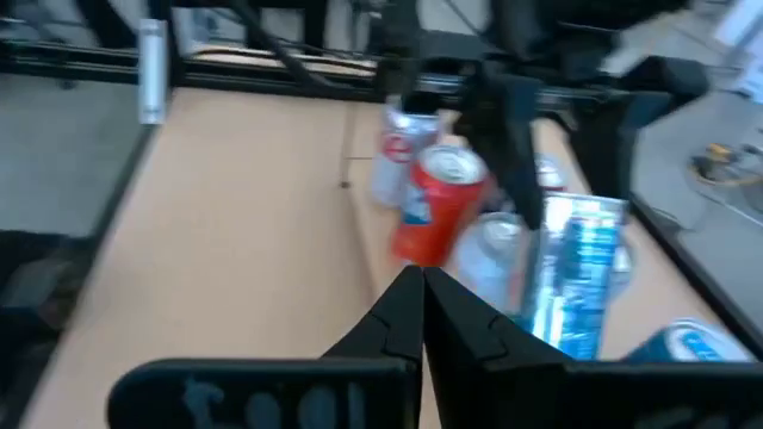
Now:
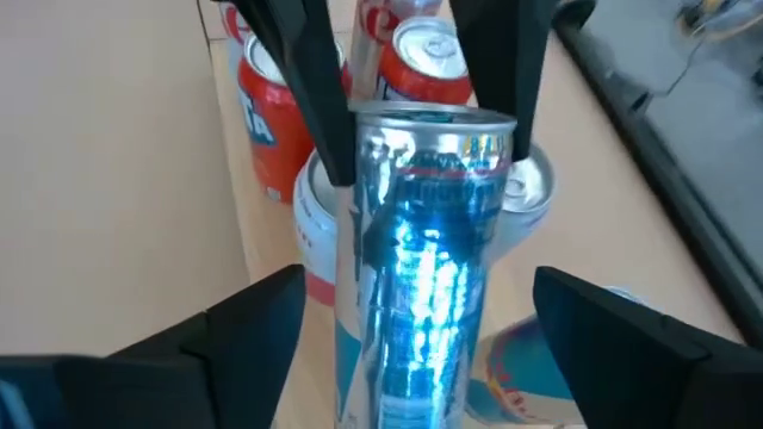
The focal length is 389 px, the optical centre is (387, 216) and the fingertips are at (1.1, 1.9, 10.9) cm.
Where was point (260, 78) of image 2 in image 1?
[431, 178]
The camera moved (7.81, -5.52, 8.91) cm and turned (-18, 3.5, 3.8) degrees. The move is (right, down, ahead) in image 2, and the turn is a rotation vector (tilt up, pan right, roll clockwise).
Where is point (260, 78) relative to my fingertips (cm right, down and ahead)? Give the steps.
Same point in image 1: (431, 178)
Lens distortion: small
Without the rotation = (431, 178) rotated by (18, -3.5, -3.8) degrees = (403, 44)
Disparity in x = 403 − 260 = 143 px
Pixels from centre = 403 − 387 = 16 px
Depth = (focal length × move right − pixels from centre × move ahead) / disparity = (389 × 7.81 − 16 × 8.91) / 143 = (3038.09 − 142.56) / 143 = 2895.53 / 143 = 20.2 cm
Right of the camera = (x − centre x) × depth / focal length = (260 − 387) × 20.2 / 389 = -6.6 cm
Down from the camera = (y − centre y) × depth / focal length = (78 − 216) × 20.2 / 389 = -7.2 cm
Offset = (right, down, depth) − fingertips = (-6.6, -7.2, 20.2) − (1.1, 1.9, 10.9) = (-7.7, -9.1, 9.3) cm
If I closed now, would that point be between the fingertips? no
